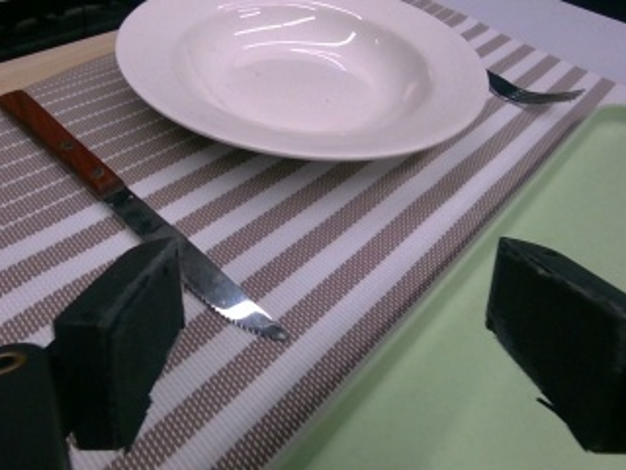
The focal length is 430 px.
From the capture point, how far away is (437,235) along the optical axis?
0.680 ft

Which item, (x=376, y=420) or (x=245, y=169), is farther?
(x=245, y=169)

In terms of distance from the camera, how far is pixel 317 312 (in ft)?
0.565

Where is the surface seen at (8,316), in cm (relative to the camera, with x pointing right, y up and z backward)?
(-11.4, -3.0, -15.4)

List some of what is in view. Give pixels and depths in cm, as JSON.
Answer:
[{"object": "wooden-handled steak knife", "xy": [139, 218], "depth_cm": 18.6}]

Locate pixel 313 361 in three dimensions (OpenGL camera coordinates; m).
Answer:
(0.000, -0.047, -0.158)

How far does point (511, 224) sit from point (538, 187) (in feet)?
0.116

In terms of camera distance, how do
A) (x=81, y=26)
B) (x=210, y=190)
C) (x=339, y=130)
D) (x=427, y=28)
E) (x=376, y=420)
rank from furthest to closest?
(x=81, y=26) > (x=427, y=28) > (x=339, y=130) > (x=210, y=190) > (x=376, y=420)

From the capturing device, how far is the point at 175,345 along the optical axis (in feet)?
0.511

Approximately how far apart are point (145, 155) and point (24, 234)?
6.9cm

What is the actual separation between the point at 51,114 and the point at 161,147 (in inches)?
2.67

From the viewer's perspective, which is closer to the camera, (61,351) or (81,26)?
(61,351)

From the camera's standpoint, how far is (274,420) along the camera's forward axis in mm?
143

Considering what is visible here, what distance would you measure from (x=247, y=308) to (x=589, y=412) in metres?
0.121

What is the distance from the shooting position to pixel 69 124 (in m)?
0.227

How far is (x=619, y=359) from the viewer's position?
6.6cm

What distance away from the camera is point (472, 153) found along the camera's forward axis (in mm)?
256

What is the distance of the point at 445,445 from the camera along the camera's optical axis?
14.2 centimetres
